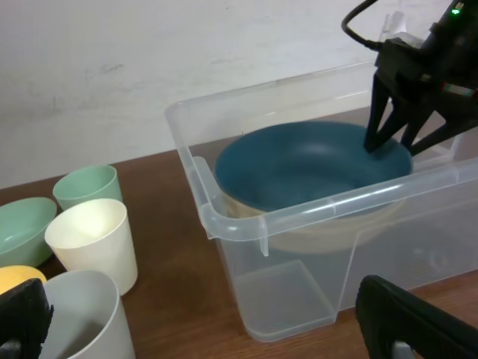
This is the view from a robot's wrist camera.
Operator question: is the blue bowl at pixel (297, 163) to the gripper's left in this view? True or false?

False.

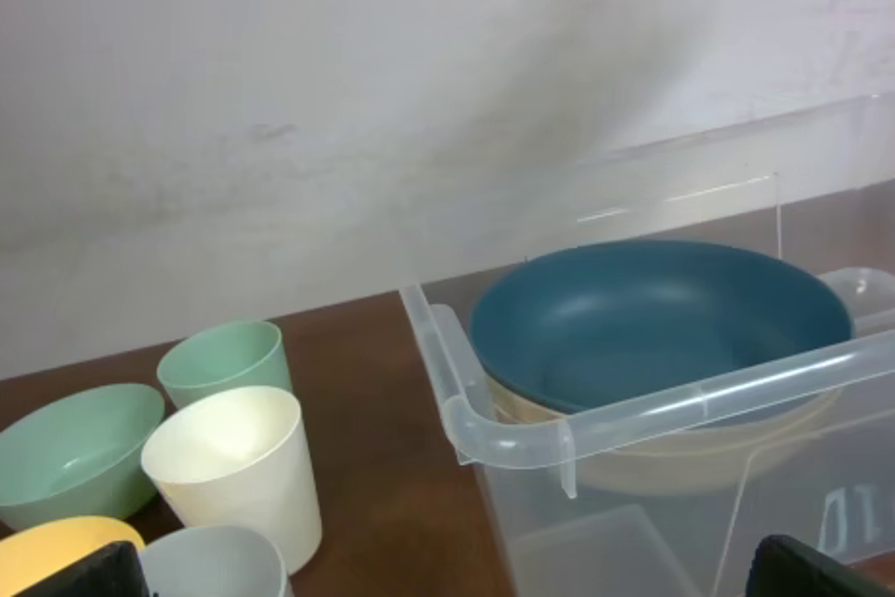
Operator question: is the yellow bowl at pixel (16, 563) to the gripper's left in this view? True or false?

True.

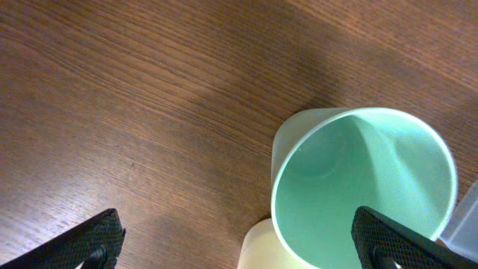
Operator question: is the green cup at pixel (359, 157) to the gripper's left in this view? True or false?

False.

